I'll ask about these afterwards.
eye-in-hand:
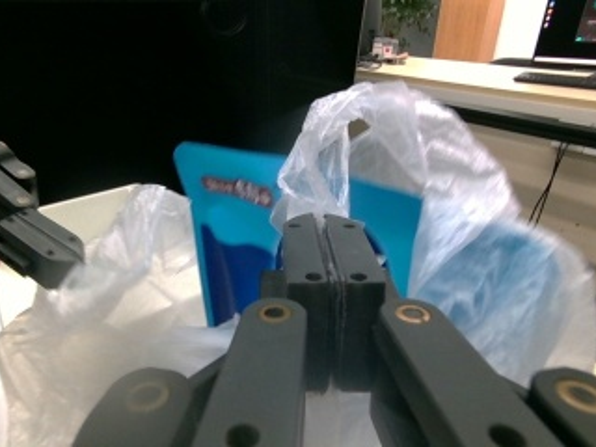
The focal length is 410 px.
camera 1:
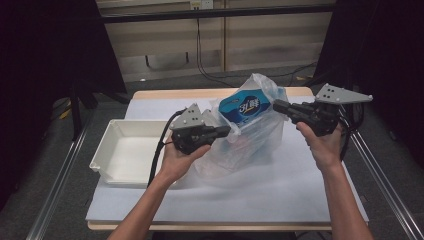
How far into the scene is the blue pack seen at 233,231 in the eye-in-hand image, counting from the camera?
Roughly 221 mm

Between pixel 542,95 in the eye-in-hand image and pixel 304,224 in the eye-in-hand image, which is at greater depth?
Pixel 542,95 in the eye-in-hand image

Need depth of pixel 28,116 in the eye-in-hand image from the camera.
Roughly 1183 mm

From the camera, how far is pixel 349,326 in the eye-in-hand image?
Roughly 79 mm

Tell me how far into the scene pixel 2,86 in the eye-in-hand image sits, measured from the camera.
Roughly 1112 mm

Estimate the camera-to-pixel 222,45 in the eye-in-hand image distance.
Roughly 1593 mm

